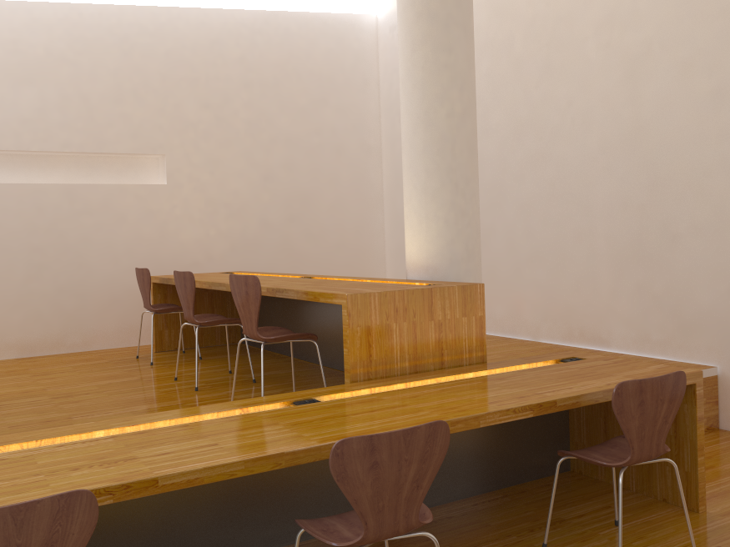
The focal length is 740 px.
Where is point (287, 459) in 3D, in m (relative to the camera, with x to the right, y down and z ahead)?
(-0.23, 0.54, 2.18)

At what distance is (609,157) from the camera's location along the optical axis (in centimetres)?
508

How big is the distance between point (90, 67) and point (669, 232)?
4.65 meters

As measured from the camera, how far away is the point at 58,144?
595 cm

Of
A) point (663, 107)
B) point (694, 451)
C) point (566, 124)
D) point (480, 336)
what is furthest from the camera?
point (566, 124)

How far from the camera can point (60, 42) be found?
19.5ft

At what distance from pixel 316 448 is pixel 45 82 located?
15.9 ft

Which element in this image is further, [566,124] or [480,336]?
[566,124]

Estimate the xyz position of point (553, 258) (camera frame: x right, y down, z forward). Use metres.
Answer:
(1.42, -0.12, 5.58)

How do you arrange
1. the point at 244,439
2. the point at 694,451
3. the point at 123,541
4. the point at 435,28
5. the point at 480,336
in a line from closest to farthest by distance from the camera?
the point at 244,439
the point at 123,541
the point at 694,451
the point at 480,336
the point at 435,28

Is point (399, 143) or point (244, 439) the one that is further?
point (399, 143)

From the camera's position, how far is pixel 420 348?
3.37 m

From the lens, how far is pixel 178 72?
21.1 ft

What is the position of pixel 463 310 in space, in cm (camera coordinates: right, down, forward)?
(46, 17, 349)

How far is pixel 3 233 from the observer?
5.77 m

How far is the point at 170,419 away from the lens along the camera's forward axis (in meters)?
2.62

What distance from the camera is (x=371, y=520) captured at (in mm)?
2027

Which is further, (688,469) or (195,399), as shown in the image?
(195,399)

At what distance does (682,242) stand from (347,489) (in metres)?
3.43

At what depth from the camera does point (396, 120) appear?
7.28 metres

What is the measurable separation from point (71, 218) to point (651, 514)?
15.8 ft

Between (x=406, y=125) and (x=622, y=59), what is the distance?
182cm

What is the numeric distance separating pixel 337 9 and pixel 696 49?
3922 millimetres
